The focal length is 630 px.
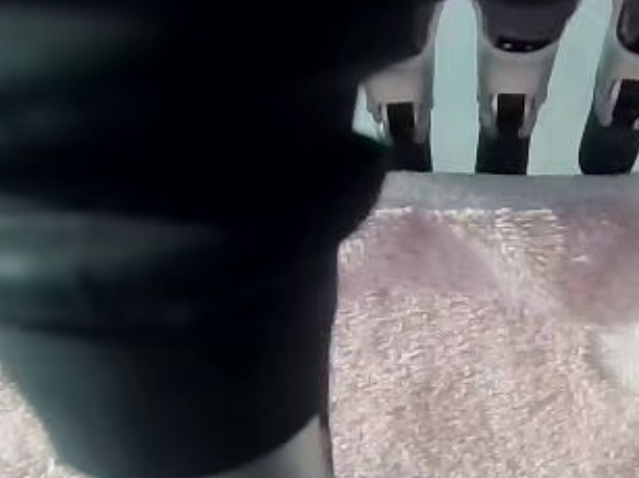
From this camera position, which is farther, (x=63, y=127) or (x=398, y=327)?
(x=398, y=327)

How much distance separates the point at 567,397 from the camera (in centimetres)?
15.6

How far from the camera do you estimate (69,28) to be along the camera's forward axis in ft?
0.14

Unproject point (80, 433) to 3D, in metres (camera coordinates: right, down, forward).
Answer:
(-0.021, 0.017, 0.057)

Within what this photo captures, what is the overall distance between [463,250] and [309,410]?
113 millimetres

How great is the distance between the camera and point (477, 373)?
0.16 metres

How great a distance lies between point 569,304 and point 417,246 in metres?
0.04

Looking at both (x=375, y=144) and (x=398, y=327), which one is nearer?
(x=375, y=144)

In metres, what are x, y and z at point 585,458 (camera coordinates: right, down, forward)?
(0.067, 0.055, 0.145)

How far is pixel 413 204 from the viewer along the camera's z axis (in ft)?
0.54

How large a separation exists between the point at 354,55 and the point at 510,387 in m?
0.13

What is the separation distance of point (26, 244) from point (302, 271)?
21mm

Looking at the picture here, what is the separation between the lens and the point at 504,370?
0.16 meters

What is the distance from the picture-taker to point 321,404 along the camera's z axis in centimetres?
6.5

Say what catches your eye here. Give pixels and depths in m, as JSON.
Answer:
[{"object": "towel", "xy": [544, 433], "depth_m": 0.151}]

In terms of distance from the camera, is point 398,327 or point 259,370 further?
point 398,327

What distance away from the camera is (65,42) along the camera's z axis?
0.04 metres

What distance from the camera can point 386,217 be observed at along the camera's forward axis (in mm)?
167
